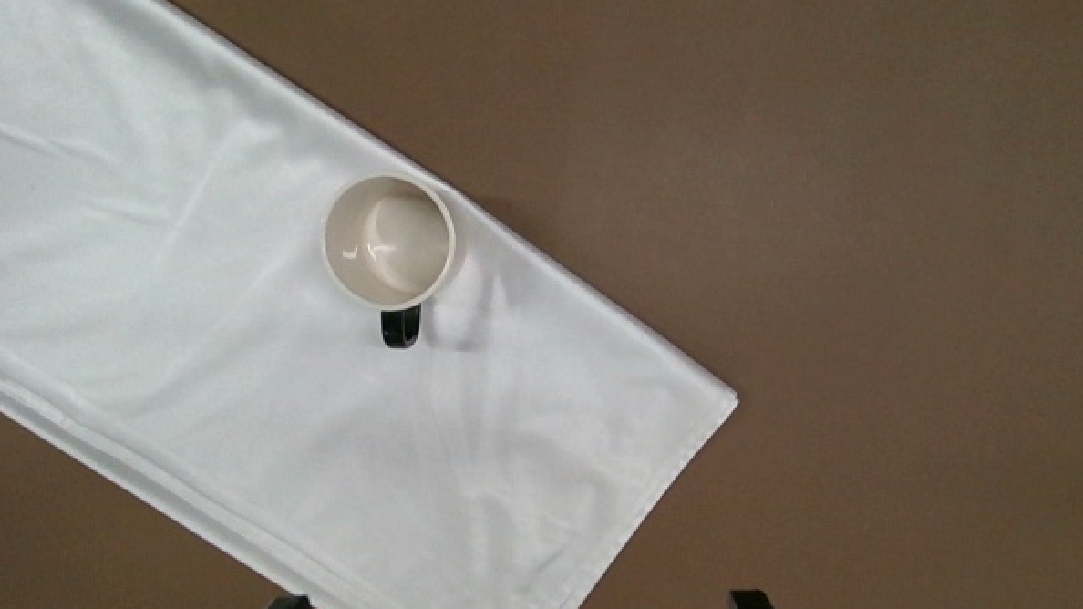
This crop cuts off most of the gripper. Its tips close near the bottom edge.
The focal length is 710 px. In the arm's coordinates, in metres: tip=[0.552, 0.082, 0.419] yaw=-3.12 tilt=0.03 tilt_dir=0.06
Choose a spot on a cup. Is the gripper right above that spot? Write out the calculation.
Cup: at (389, 234)
Spot straight below the gripper: (565, 359)
Offset right in the picture ≈ -0.140 m
Offset up in the picture ≈ 0.102 m
Picture right, in the arm's axes = (cos(yaw), sin(yaw)) = (cos(-3.12), sin(-3.12)) = (-1.000, -0.022)
Picture up, in the arm's axes = (-sin(yaw), cos(yaw)) = (0.022, -1.000)
Move = offset right * picture right + offset up * picture up = -0.140 * (-1.000, -0.022) + 0.102 * (0.022, -1.000) = (0.142, -0.099) m
New position = tip + move = (0.552, 0.082) + (0.142, -0.099) = (0.694, -0.017) m
Distance to move = sqrt(0.142^2 + (-0.099)^2) = 0.173 m
Lined up (within 0.02 m)? 0.173 >= 0.02, so no
